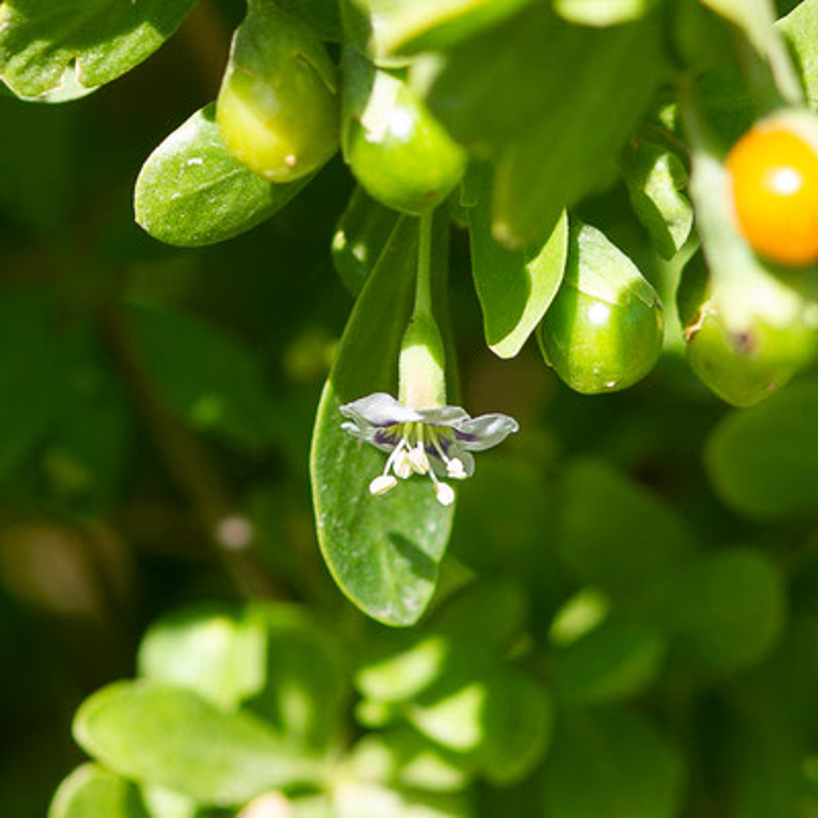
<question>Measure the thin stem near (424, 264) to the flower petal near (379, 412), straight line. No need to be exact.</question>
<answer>Close to 1 cm.</answer>
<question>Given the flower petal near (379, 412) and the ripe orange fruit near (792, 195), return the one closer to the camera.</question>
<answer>Should be the ripe orange fruit.</answer>
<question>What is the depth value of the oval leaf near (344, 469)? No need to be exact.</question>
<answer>13 cm, roughly.</answer>
